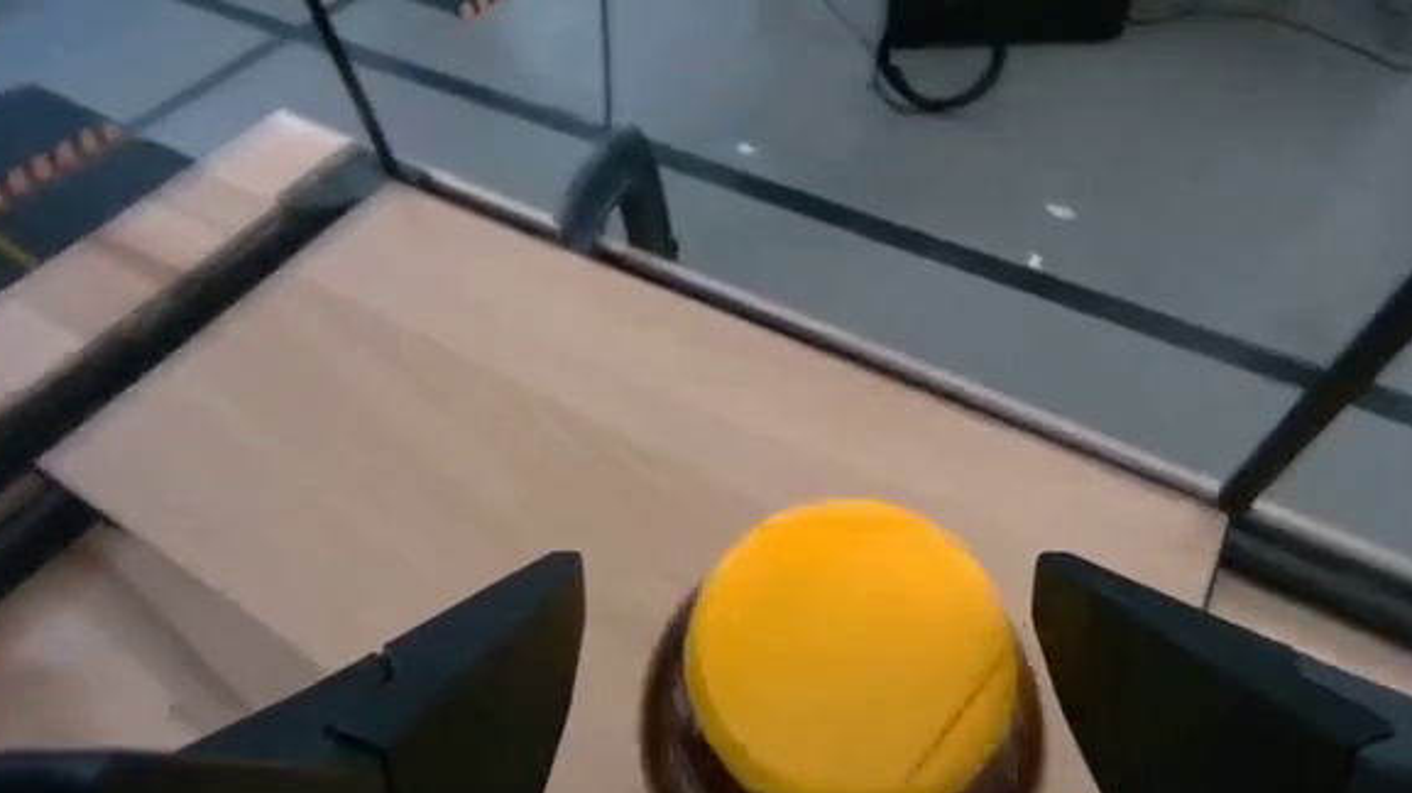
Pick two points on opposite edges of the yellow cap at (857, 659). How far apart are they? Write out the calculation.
Actual span ≈ 4.7 cm
Edge pixels: (727, 766), (976, 563)
Span in the image = sqrt((976 - 727)^2 + (766 - 563)^2) = 321 px
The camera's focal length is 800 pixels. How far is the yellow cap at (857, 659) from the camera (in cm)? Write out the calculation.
Depth = focal length * actual span / span in the image = 800 * 4.7 / 321 = 11.7 cm
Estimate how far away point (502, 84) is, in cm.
214.7
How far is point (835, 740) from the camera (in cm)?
10.9
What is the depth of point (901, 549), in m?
0.12
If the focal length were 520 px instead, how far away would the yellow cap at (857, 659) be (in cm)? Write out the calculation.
Depth = focal length * actual span / span in the image = 520 * 4.7 / 321 = 7.6 cm
